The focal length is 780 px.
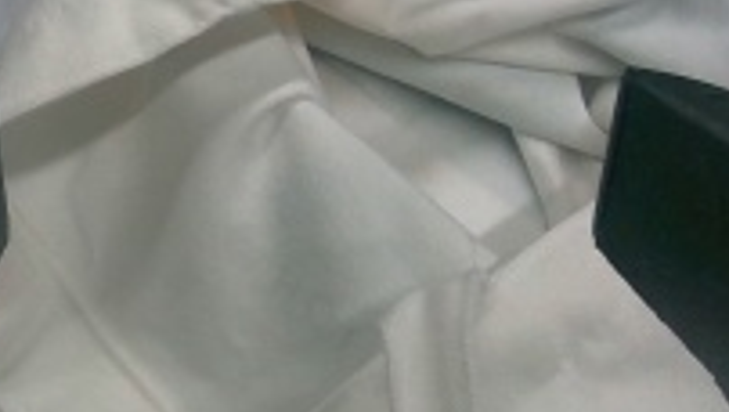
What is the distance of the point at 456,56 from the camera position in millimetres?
269

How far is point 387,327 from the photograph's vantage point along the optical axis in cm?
15.4

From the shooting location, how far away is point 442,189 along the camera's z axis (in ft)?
0.882

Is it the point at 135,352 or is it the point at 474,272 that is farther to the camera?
the point at 135,352

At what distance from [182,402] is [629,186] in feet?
0.434

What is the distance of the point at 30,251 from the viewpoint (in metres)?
0.204

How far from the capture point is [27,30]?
0.174 metres

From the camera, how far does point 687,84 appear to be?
0.098m

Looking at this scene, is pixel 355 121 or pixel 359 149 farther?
pixel 355 121

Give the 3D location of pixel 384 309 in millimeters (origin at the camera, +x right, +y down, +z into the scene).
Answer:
(4, 23, 183)

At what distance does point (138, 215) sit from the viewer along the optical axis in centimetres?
20.7

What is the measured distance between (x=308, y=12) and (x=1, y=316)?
0.137 meters

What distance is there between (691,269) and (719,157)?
1.3cm

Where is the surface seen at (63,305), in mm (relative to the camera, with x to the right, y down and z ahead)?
(-81, 27, 204)

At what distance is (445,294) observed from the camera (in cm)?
16.1

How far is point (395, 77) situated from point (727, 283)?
195mm

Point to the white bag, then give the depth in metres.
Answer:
(283,193), 0.193 metres

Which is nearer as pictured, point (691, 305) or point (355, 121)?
point (691, 305)
